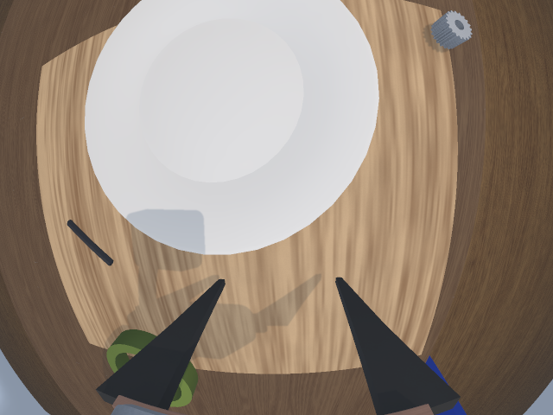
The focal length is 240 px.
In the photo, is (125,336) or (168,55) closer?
(168,55)

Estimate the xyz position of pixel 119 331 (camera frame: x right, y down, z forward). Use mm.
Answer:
(-165, 127, 193)

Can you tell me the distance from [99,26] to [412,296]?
1.173ft

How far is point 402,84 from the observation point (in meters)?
0.135

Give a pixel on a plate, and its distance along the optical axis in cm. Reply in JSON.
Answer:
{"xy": [230, 118], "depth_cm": 14.3}

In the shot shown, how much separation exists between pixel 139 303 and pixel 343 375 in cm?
20.2

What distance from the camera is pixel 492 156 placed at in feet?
2.429

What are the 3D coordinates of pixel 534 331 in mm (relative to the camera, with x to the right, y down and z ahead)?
(2063, 1027, 957)

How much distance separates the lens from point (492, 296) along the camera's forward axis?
88.6cm

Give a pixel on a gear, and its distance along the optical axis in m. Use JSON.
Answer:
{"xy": [449, 31], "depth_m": 0.105}

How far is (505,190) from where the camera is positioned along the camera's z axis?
2.513 ft

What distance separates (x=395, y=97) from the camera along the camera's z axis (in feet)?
0.451

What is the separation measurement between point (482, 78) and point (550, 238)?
1698mm

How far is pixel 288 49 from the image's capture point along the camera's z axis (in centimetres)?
13.1

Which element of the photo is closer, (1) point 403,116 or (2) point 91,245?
(1) point 403,116

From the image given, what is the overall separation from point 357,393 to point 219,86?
0.309 meters

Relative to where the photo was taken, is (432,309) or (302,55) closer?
(302,55)

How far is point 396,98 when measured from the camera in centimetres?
13.8

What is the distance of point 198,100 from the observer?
0.141m
